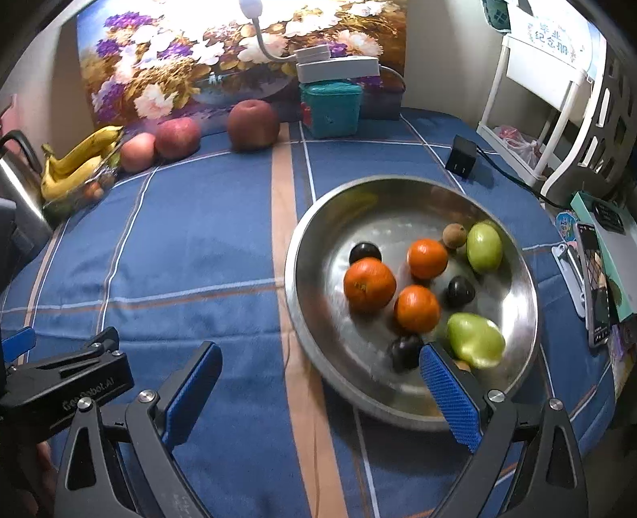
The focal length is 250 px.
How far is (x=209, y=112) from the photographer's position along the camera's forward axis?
0.346 metres

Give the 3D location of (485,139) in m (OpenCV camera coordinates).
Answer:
(0.409, -0.302, 0.455)

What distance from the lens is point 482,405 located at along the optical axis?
0.057 metres

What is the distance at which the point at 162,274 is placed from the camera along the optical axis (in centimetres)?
21.2

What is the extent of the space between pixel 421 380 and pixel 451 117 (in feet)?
1.884

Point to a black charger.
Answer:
(464, 156)

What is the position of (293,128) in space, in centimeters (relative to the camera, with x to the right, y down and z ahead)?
(-4.2, -21.9, 37.2)

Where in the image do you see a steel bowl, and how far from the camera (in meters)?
(320, 223), 0.215 meters

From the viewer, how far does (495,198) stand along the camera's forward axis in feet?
0.941

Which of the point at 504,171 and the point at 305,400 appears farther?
the point at 504,171

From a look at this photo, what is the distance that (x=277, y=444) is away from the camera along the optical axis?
0.136m

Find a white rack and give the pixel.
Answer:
(568, 100)

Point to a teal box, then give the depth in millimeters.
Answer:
(330, 108), 308 millimeters

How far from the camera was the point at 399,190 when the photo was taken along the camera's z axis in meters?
0.247

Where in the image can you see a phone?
(595, 280)

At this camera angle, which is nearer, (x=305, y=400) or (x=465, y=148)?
(x=305, y=400)

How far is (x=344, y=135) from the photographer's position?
13.81 inches

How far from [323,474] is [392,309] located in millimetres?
142

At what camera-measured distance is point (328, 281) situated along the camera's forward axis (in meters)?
0.209

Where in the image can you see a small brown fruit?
[454,236]

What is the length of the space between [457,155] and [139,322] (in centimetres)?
43.2

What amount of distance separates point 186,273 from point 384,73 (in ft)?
1.431

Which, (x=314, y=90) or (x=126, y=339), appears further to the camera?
(x=314, y=90)
